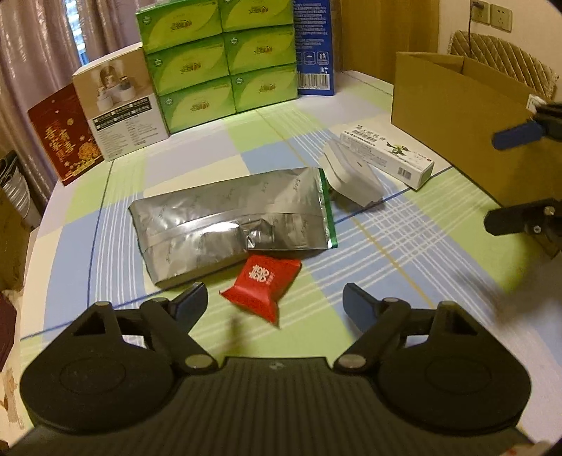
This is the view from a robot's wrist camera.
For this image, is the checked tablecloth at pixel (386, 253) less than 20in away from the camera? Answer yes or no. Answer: Yes
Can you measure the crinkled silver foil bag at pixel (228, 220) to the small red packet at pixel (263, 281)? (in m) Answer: Roughly 0.054m
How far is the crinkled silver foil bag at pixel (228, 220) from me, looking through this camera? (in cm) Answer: Roughly 20.0cm
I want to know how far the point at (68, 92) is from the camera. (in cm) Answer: Roughly 27.9cm
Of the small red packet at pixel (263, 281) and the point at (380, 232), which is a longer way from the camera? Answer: The point at (380, 232)
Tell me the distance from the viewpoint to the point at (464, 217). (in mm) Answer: Roughly 232mm
